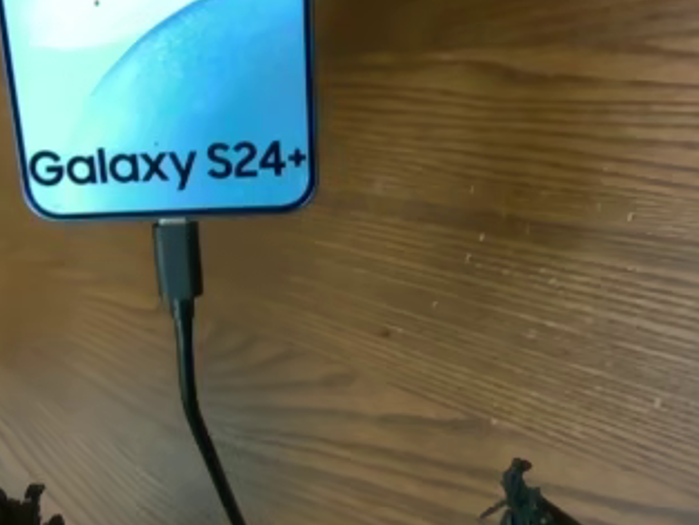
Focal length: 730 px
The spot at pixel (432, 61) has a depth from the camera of 0.357 m.
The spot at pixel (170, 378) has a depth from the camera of 0.487 m.
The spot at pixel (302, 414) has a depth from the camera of 0.399 m.
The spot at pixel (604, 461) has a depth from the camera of 0.289 m.
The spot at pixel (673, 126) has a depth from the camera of 0.281 m.
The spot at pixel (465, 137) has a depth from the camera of 0.341 m.
